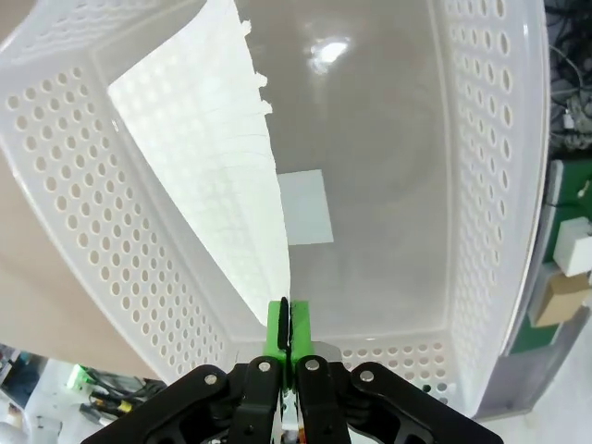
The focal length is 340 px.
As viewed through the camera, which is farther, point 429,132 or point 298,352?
point 429,132

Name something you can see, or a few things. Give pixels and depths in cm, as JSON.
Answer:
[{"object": "white perforated basket", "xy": [481, 185], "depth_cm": 13.3}]

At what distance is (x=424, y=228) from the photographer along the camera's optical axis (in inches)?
7.47

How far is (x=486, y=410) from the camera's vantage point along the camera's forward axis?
190.8cm

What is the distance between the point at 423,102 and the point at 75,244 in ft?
0.625

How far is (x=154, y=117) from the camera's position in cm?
17.1

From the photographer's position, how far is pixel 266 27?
136 mm

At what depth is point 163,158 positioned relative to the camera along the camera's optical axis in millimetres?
186

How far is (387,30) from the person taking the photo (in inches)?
5.09

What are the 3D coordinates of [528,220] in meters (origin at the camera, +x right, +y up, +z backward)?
(0.080, 0.003, -0.097)

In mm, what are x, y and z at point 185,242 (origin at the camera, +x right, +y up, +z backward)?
(-77, -9, -225)

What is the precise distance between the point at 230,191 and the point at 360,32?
112 mm

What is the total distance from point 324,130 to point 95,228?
0.135 meters

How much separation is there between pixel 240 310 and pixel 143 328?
3.18 inches

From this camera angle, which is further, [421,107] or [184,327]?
[184,327]

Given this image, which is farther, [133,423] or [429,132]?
[429,132]

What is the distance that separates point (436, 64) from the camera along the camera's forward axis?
0.134 meters

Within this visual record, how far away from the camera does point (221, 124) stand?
0.552ft
